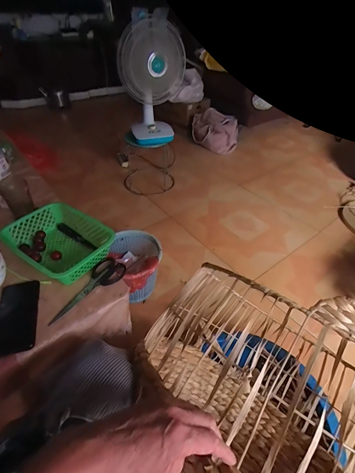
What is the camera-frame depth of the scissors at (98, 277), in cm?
58.4
